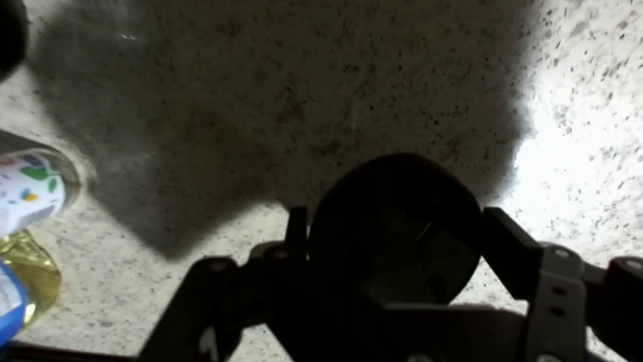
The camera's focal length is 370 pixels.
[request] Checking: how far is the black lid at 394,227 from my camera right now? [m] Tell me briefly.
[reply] The camera sees the black lid at 394,227 at a depth of 0.154 m.
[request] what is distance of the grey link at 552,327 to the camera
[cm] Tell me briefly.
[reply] The depth of the grey link at 552,327 is 7.9 cm.
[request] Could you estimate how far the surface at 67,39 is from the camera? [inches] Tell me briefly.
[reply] In this image, the depth of the surface at 67,39 is roughly 9.0 in.
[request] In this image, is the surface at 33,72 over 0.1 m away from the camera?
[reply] Yep.
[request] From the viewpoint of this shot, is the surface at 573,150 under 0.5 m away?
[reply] Yep.
